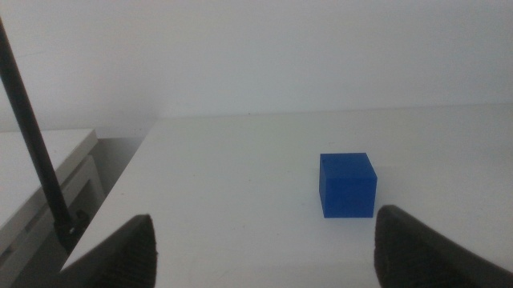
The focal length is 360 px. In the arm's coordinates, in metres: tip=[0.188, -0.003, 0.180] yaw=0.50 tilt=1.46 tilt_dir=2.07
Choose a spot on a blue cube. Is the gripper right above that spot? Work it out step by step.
Blue cube: pixel (347, 185)
Going straight down, the gripper lands: below the image
Error right in the image ~ 0.084 m
Error up in the image ~ 0.214 m
Image right, in the arm's axes = (cos(yaw), sin(yaw)) = (cos(0.50), sin(0.50)) = (0.878, 0.479)
Image up, in the arm's axes = (-sin(yaw), cos(yaw)) = (-0.479, 0.878)
Move = error right * image right + error up * image up = 0.084 * (0.878, 0.479) + 0.214 * (-0.479, 0.878) = (-0.029, 0.228) m
Goal = tip + move = (0.188, -0.003) + (-0.029, 0.228) = (0.159, 0.225) m
Distance to move = sqrt((-0.029)**2 + 0.228**2) = 0.230 m
Lined up (within 0.02 m)? 0.230 >= 0.02, so no
